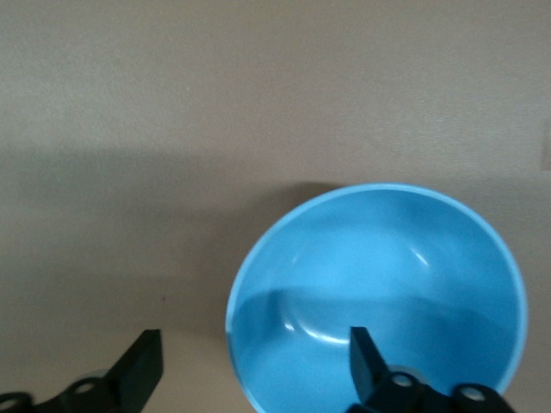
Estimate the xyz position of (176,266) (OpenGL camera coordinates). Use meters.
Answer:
(-0.060, -0.033, -0.197)

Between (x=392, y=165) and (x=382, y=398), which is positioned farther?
(x=392, y=165)

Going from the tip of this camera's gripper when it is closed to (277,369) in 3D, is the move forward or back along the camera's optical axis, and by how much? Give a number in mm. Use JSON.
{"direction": "forward", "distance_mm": 19}

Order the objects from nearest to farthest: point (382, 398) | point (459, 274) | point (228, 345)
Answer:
point (382, 398), point (228, 345), point (459, 274)

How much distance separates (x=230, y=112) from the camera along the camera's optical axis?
179mm

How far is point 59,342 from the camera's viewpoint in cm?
20.6

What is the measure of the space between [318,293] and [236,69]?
133mm

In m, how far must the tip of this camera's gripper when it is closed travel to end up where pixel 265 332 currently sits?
0.025

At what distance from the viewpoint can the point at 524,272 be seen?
196 millimetres

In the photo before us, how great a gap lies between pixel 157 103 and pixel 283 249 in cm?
10.4

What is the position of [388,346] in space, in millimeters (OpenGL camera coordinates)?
(66, -81, -198)

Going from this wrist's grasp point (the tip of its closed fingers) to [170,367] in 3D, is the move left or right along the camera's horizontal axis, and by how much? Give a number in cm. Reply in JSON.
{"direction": "left", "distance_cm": 5.7}

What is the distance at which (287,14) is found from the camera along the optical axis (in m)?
0.169

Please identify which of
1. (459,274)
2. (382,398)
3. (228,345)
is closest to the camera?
(382,398)

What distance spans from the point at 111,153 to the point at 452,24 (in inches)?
7.59

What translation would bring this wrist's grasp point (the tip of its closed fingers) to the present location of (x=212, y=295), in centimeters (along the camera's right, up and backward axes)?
(-2.9, 1.1, -3.6)

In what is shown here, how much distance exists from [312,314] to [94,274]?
0.132 metres

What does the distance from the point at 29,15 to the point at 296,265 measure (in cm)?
19.1

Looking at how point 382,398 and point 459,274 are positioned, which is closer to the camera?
point 382,398

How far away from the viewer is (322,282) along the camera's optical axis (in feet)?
0.637

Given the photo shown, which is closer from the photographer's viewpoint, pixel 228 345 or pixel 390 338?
pixel 228 345

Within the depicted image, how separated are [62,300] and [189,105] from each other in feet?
0.463

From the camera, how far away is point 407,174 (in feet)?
0.606

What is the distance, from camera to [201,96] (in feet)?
0.582

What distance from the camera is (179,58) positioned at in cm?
17.3

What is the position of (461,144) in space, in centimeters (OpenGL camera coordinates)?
(10.0, 3.6, -18.1)

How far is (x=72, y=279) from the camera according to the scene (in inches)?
7.80
